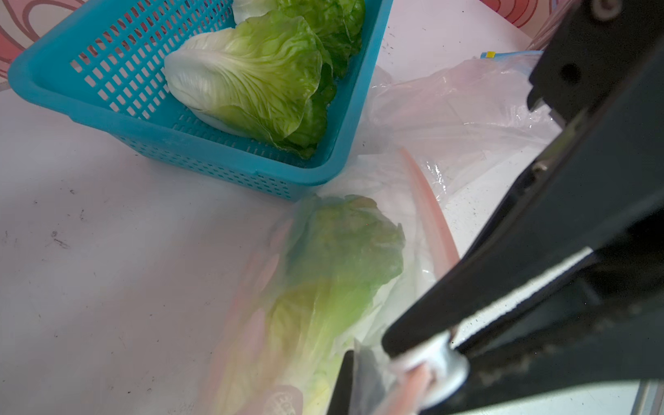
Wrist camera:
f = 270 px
Question: Where along the depth axis is point x=109, y=130, counting from the camera, in metres? Round it. Tell me briefly.
Answer: The depth of point x=109, y=130 is 0.23 m.

Question: In terms of depth, which comes first from the camera: point x=186, y=56 or point x=354, y=363? Tell me briefly.
Answer: From the camera's viewpoint, the closer of point x=186, y=56 and point x=354, y=363 is point x=354, y=363.

Question: How far off is point x=615, y=54 from whoever took this picture, in metres? Round it. Tell me briefly.
Answer: The depth of point x=615, y=54 is 0.06 m.

Question: please estimate depth for point x=238, y=209
Answer in metres. Round it. Tell me briefly.
Answer: From the viewpoint of this photo, point x=238, y=209 is 0.31 m away.

Question: How far does point x=238, y=209 sit from point x=238, y=238, in metres? Round it. Tell me briefly.
Answer: Taking depth into account, point x=238, y=238 and point x=238, y=209 are 0.03 m apart.

Question: Taking depth into account, what's the distance between point x=190, y=267 and point x=615, y=54, in metres? Round it. Tell me briefly.
Answer: A straight line from point x=190, y=267 to point x=615, y=54 would be 0.31 m long.

